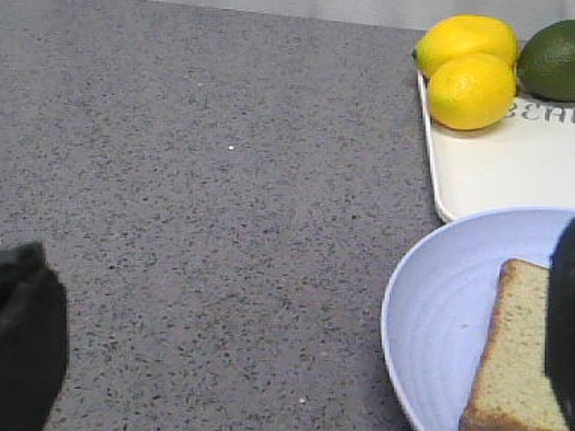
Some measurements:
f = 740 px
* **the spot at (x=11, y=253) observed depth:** 9.3 centimetres
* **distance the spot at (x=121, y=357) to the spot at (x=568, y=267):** 28.7 centimetres
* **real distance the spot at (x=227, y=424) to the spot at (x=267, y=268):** 10.5 centimetres
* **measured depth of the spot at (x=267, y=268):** 41.4 centimetres
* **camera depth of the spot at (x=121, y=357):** 35.7 centimetres
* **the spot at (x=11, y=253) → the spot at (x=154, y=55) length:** 57.4 centimetres
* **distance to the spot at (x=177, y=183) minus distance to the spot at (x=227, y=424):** 15.0 centimetres
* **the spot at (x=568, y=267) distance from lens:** 10.0 centimetres
